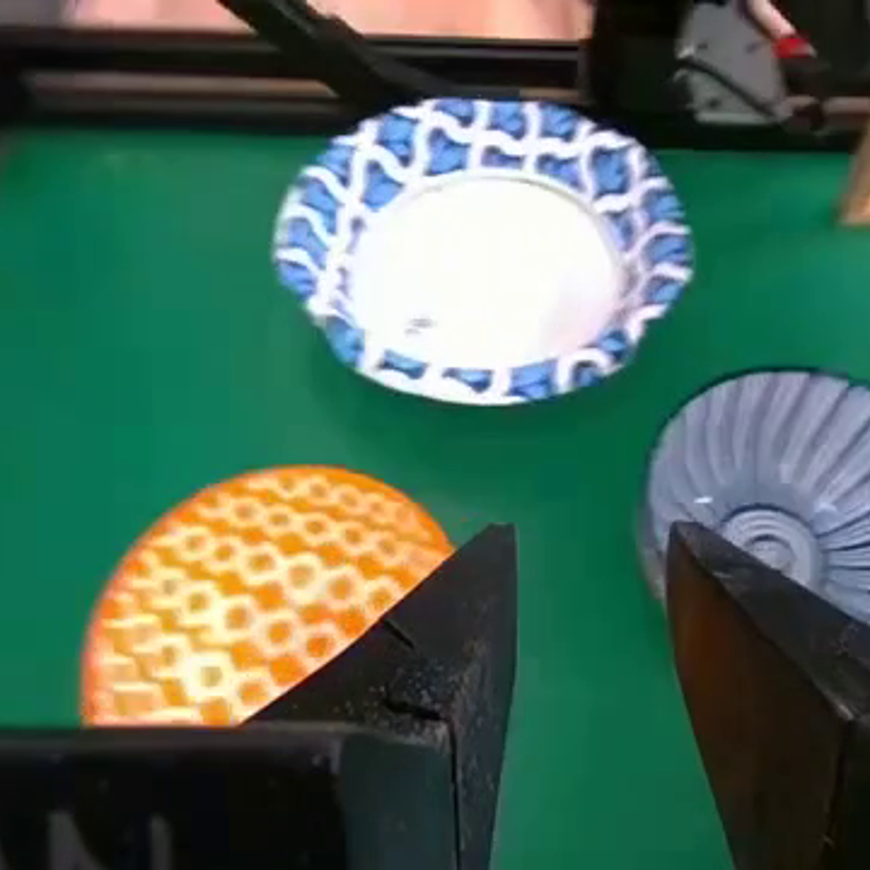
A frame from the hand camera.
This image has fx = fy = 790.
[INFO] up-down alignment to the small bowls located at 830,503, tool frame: down by 8.1 cm
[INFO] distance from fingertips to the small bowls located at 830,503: 23.3 cm
